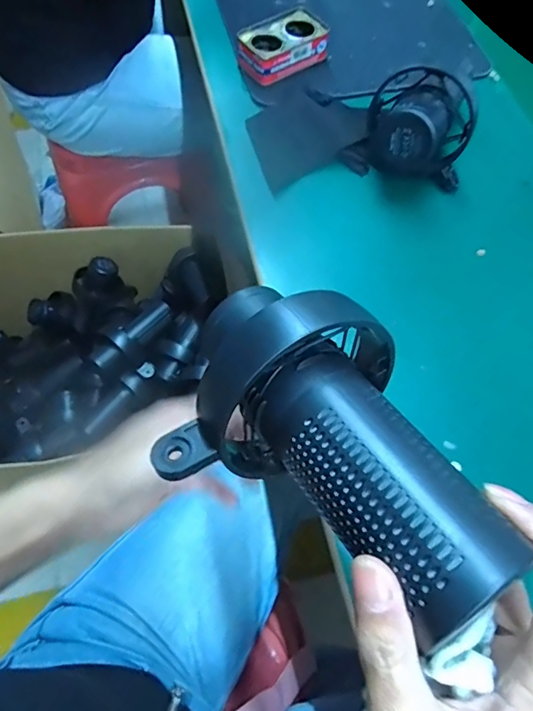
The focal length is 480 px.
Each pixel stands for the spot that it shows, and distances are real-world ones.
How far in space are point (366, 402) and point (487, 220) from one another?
0.368m

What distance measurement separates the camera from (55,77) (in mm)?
785

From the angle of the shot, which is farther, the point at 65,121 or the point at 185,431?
the point at 65,121

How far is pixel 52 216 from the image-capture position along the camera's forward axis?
4.426 ft

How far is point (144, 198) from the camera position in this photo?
1392mm

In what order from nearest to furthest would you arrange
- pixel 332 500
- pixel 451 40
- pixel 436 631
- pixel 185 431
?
pixel 436 631, pixel 332 500, pixel 185 431, pixel 451 40

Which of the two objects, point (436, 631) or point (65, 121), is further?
point (65, 121)

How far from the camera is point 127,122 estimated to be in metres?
0.789

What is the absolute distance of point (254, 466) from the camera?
0.822ft

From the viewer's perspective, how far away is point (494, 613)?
0.190 m

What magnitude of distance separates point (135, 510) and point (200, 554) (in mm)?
207

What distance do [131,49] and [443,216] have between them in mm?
603

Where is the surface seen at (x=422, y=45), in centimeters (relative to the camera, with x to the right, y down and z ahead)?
(19.0, -37.8, 58.6)

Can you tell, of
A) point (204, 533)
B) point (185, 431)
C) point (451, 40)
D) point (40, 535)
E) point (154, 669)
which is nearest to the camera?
point (185, 431)

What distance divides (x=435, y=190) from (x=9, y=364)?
37.97 inches

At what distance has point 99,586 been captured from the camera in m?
0.488

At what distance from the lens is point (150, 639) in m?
0.454

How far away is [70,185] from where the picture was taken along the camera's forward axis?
0.913 meters

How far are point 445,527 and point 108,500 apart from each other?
0.224 m

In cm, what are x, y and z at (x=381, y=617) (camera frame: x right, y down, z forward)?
(3.8, 8.7, 15.9)

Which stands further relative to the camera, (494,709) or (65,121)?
(65,121)

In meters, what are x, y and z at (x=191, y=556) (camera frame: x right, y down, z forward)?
(-0.079, 0.213, 0.508)

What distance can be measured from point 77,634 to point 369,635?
0.397 meters
